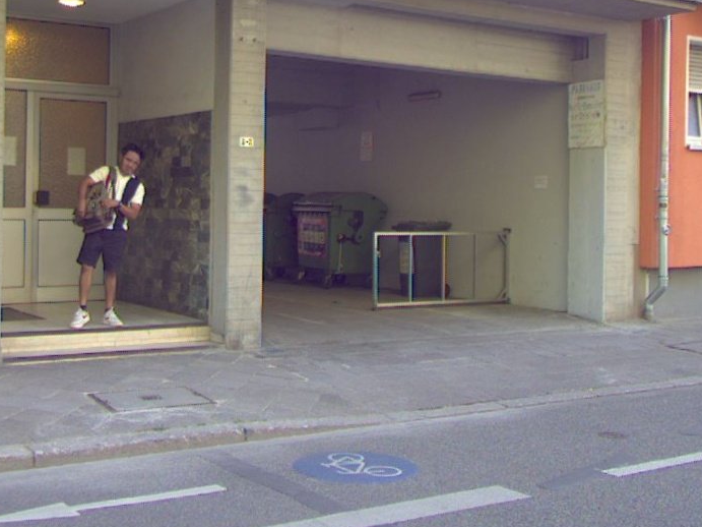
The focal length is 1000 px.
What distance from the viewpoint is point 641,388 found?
8825 millimetres

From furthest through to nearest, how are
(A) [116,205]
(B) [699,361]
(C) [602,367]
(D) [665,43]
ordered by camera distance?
(D) [665,43] → (B) [699,361] → (C) [602,367] → (A) [116,205]

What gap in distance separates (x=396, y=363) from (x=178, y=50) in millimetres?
3723

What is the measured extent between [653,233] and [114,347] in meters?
7.00

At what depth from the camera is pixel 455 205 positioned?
1472 centimetres

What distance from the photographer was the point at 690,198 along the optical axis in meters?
13.3

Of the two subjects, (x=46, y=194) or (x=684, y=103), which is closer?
(x=46, y=194)

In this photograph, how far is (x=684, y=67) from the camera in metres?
13.7

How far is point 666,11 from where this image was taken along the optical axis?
12860 mm

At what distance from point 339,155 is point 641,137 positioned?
219 inches

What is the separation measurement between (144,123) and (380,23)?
2.81 metres

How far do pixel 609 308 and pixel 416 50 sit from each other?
12.9ft

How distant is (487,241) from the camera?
14.2 metres

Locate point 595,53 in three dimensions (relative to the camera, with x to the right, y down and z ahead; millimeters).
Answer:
(2925, -2461, 12444)

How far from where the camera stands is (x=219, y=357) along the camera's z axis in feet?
28.5

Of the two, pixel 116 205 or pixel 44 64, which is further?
pixel 44 64

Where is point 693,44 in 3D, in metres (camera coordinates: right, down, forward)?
(4.46, -2.80, 13.72)

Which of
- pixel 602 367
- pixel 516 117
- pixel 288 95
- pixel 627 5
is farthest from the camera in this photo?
pixel 288 95

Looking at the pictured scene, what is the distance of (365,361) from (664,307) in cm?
569

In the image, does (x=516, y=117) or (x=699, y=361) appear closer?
(x=699, y=361)

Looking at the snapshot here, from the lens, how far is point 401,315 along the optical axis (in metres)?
11.4

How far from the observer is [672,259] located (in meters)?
13.5

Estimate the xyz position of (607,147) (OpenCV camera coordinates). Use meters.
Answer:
(3.06, -1.38, 12.58)
